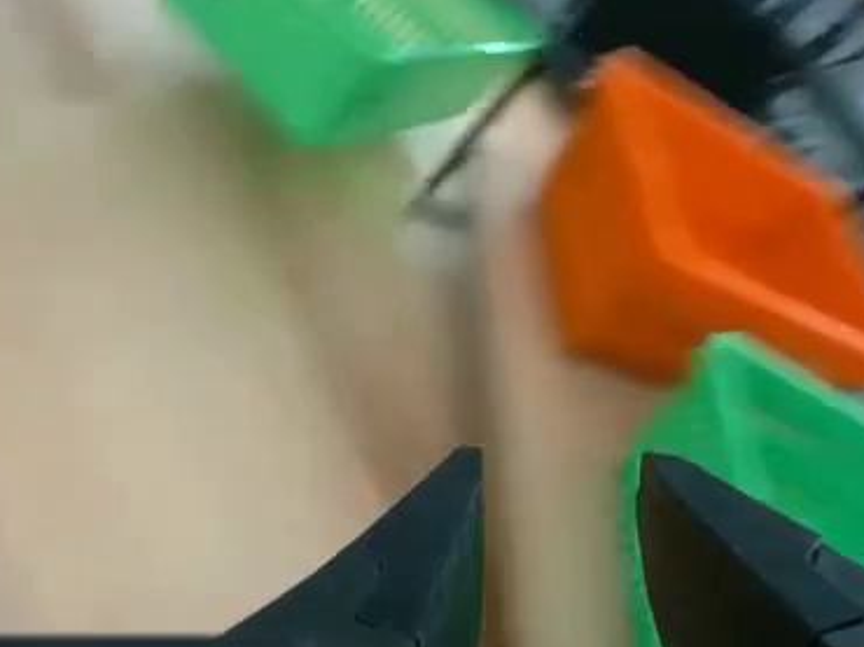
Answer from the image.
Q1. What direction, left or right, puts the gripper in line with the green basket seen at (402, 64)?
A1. left

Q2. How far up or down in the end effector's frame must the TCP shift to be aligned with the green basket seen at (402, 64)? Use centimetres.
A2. up 5.4 cm

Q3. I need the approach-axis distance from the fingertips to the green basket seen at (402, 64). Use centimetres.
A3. 21.9 cm

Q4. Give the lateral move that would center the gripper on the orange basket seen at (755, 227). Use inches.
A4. right 4.6 in

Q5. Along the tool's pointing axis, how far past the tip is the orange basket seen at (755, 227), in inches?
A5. 11.0 in

